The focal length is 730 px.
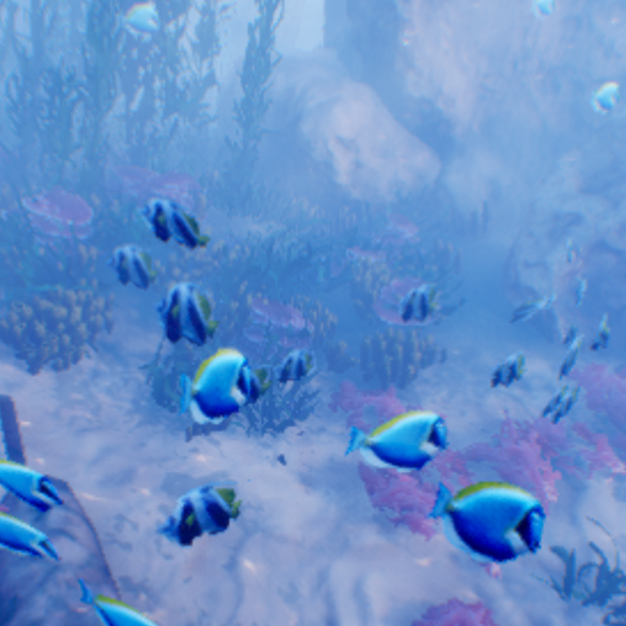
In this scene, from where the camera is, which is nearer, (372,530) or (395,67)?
(372,530)

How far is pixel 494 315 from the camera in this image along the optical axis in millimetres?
14826

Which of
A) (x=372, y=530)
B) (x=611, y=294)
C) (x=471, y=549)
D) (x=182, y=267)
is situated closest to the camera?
(x=471, y=549)

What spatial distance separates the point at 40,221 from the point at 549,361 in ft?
30.5

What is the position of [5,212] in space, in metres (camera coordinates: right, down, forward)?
(-5.36, -1.65, 12.89)

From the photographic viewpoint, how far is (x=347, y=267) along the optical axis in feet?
49.4

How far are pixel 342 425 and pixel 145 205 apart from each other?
6.72 meters

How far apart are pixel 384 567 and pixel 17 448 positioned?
4.89 m

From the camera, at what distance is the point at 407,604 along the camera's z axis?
870 centimetres

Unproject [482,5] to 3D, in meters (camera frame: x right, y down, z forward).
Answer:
(3.82, -6.82, 18.57)

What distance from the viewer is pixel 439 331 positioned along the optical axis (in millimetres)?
14086

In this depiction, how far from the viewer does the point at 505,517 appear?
314 centimetres

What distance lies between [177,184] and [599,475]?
29.5ft

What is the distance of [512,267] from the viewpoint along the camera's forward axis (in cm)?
1572

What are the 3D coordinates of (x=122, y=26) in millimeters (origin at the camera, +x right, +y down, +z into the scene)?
(-3319, -4773, 13428)

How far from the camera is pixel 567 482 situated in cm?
1133

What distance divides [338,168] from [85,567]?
11825 millimetres

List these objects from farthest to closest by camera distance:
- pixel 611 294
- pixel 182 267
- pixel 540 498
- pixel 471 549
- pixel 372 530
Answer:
pixel 611 294
pixel 182 267
pixel 540 498
pixel 372 530
pixel 471 549

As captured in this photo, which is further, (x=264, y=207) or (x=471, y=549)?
(x=264, y=207)

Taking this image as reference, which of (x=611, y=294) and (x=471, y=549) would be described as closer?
(x=471, y=549)

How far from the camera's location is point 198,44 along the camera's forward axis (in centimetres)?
1661

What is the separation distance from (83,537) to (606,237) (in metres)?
12.0

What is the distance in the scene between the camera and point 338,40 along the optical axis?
21648 mm
